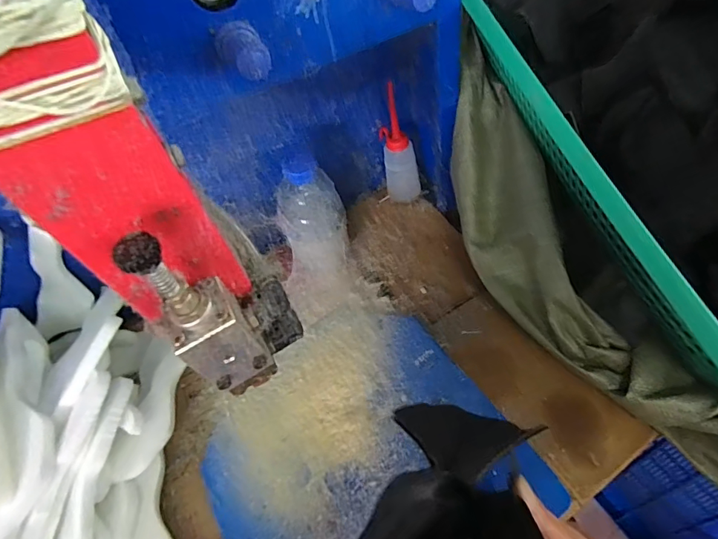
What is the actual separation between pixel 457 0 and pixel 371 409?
1.477ft

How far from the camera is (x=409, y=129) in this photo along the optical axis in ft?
2.236

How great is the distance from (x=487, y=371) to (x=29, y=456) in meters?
0.449

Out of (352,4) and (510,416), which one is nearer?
(352,4)

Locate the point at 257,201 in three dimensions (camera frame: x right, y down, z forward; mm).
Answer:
(-138, -96, 615)

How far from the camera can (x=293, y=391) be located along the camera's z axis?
1.774ft

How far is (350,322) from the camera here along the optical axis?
1.913ft

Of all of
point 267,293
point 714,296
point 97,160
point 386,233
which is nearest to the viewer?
point 97,160

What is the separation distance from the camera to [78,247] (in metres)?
0.208

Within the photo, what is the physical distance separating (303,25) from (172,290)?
27.2 centimetres

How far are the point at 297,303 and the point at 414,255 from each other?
0.577 ft

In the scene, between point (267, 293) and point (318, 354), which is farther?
point (318, 354)

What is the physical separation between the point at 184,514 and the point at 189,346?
347mm

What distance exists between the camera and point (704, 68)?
0.385 metres

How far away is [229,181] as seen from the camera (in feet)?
1.899

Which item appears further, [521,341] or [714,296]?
[521,341]

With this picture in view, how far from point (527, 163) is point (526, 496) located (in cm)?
36.4

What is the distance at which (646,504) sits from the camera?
2.838ft

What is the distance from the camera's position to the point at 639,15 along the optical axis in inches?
17.42

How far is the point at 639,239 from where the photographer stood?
316 mm

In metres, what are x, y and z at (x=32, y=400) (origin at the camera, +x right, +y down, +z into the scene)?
(-0.317, 0.125, 0.467)

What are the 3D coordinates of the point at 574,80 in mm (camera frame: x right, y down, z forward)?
(252, -220, 483)

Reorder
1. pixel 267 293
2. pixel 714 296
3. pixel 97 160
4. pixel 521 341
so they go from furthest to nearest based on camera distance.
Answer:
pixel 521 341 > pixel 714 296 > pixel 267 293 > pixel 97 160
